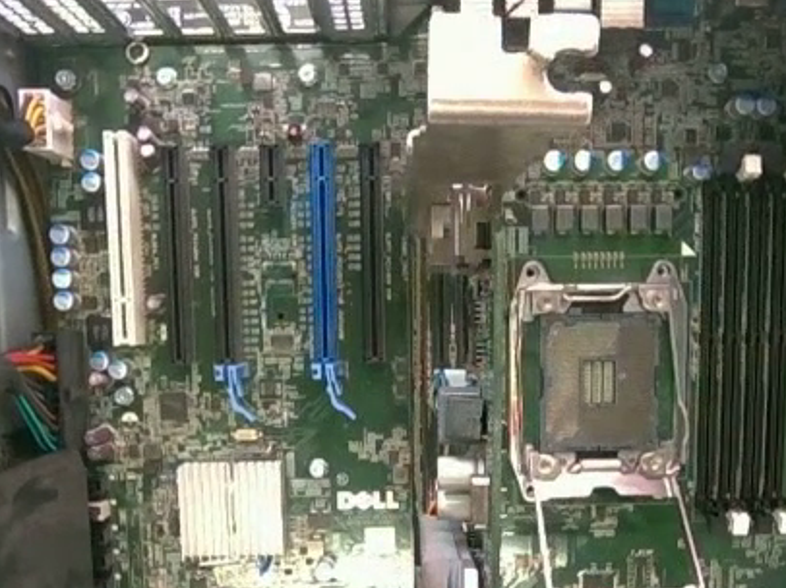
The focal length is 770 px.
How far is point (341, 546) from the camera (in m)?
0.335
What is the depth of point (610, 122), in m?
0.317
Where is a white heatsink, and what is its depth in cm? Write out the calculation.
Location: (231, 499)
Edge pixels: (180, 513), (284, 509)
Apparent size = sqrt((284 - 180)^2 + (513 - 509)^2) = 104 px
Physical size ≈ 4.5 cm
Distance = focal length * physical size / apparent size = 770 * 4.5 / 104 = 33.3 cm
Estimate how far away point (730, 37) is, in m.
0.314
